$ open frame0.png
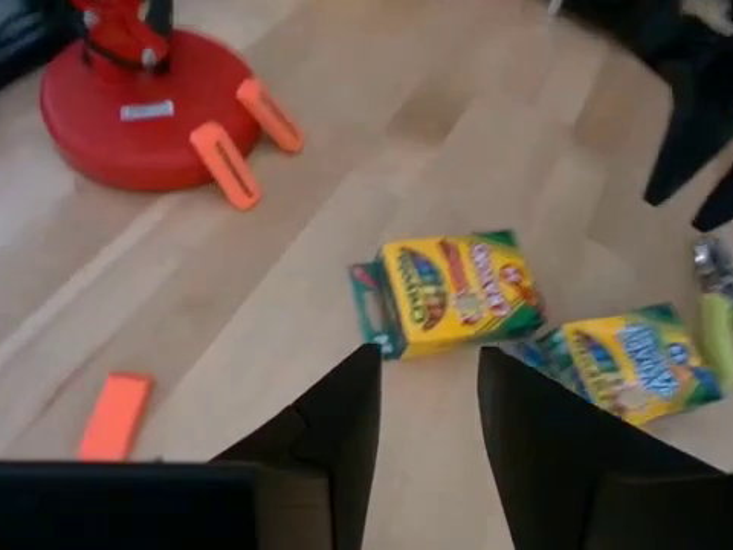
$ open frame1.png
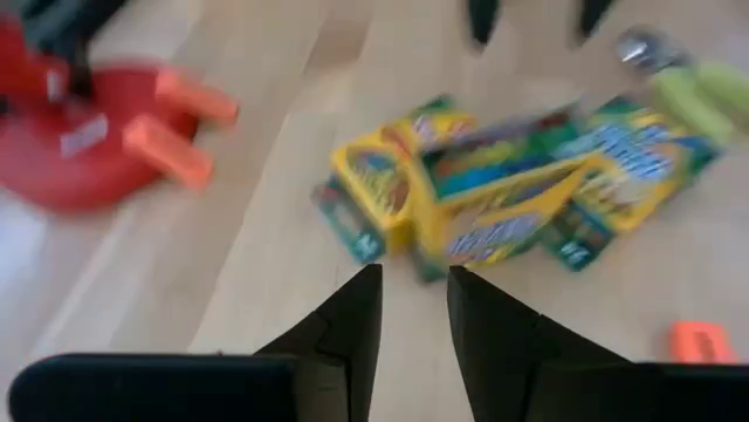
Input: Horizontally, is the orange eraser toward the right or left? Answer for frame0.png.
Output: left
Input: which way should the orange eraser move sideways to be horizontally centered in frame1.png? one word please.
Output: right
